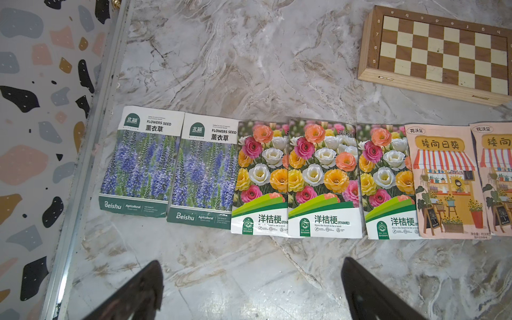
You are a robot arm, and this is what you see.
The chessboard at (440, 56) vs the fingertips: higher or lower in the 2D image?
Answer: higher
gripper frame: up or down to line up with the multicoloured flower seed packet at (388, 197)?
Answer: down
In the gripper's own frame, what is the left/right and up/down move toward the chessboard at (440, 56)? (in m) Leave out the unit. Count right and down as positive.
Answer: 0.311, -0.107
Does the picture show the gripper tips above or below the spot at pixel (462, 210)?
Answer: below
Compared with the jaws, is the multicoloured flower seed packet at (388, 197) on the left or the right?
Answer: right
